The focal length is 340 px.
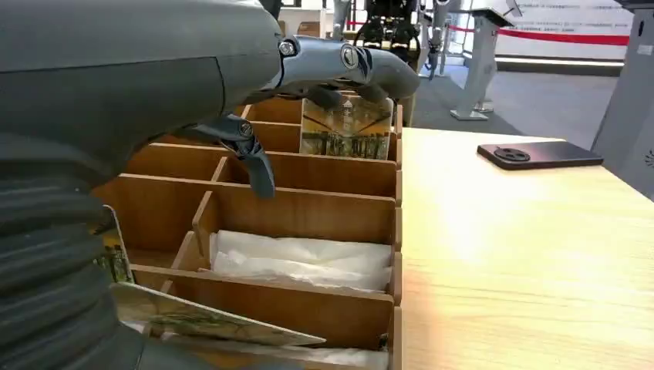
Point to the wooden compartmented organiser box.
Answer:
(309, 173)

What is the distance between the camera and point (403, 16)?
1.881 metres

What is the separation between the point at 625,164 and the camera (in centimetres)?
116.4

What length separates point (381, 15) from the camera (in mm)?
1892

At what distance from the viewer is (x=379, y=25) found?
1907 mm
